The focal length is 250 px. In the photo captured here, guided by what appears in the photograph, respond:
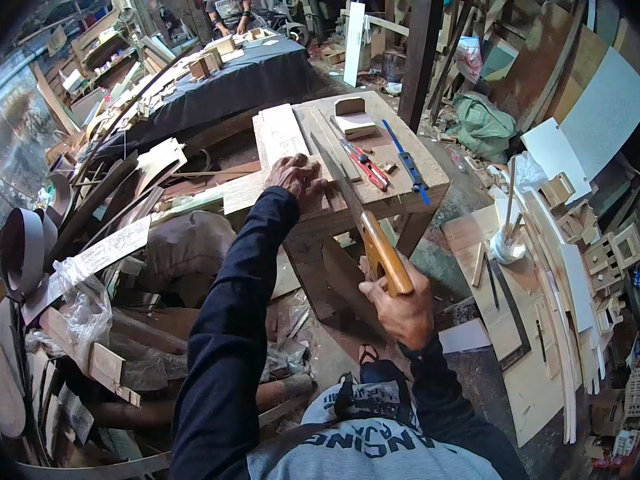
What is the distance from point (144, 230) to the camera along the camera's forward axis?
23.59 inches

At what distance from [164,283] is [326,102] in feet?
3.765

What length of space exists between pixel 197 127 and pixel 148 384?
174.2 cm

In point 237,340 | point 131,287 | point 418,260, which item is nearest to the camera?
point 237,340

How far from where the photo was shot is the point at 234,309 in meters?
0.293

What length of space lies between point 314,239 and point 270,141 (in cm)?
26.5

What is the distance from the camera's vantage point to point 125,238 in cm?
57.9

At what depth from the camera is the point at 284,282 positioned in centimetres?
140.2

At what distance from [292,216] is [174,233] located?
98.8cm

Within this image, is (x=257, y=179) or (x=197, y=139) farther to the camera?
(x=197, y=139)

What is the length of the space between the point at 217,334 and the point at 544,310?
716 mm

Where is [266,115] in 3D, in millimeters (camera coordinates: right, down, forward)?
(-152, -356, 628)

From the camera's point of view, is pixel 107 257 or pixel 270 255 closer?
pixel 270 255

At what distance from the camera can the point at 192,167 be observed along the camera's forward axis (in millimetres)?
1736

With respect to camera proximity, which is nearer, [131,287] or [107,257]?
[107,257]

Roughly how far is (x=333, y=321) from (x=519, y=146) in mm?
2090

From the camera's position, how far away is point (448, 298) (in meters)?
1.321

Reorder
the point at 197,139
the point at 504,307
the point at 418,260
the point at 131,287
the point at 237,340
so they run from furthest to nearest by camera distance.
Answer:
the point at 197,139 > the point at 418,260 > the point at 131,287 > the point at 504,307 > the point at 237,340

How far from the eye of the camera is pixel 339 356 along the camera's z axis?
122.2 cm

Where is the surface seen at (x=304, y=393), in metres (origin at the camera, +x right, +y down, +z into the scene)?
(-0.084, 0.777, 1.078)

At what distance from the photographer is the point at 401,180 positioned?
49.7 cm

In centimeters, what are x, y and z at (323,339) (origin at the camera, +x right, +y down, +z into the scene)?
(2.0, 54.8, 127.9)

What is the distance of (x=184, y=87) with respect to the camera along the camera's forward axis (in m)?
1.333
